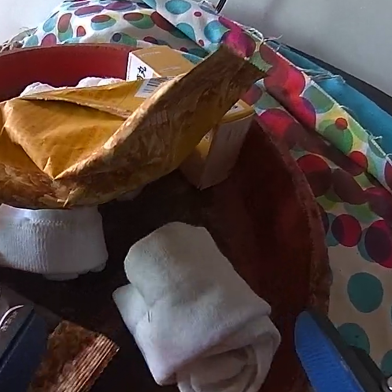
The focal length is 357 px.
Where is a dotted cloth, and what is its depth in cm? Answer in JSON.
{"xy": [375, 302], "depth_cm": 17.9}
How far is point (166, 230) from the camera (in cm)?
13.6
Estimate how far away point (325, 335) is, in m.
0.09
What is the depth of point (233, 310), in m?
0.12
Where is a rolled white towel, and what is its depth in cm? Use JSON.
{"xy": [202, 325], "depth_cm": 11.8}
